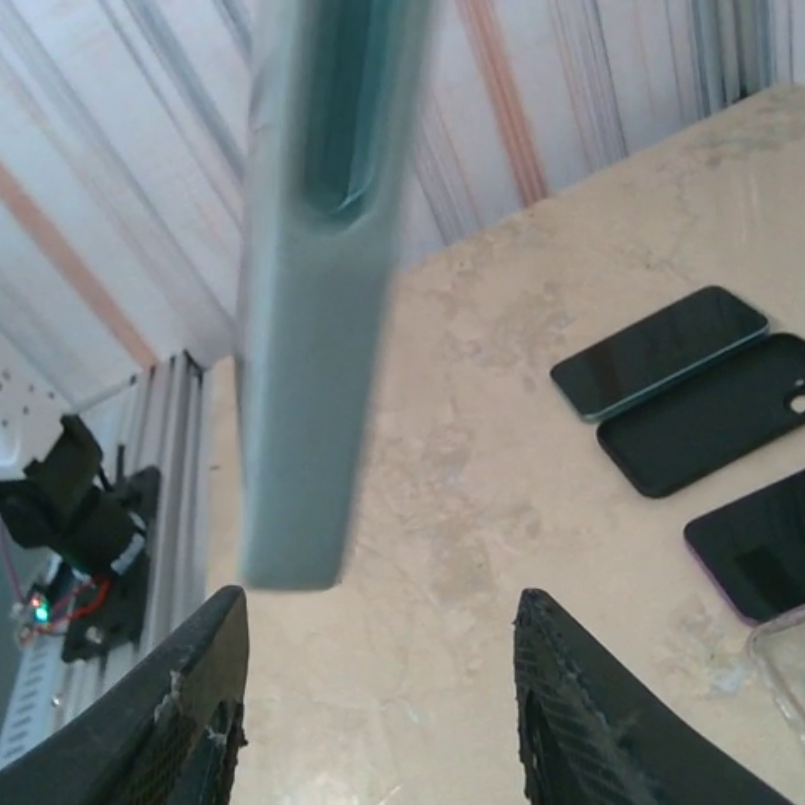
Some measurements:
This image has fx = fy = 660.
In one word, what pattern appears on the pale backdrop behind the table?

Striped

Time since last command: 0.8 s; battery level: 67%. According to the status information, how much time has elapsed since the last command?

The time elapsed since the last command is 0.8 s.

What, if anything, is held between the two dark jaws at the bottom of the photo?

Nothing at all

how far away is the teal-edged dark phone at column 659, row 349 from the camera in this shot
Use centimeters.

~48.5 cm.

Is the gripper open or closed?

The gripper is open.

How far does the black empty case at column 732, row 416 lie from the point of view of this shot? Use centimeters.

~42.3 cm.

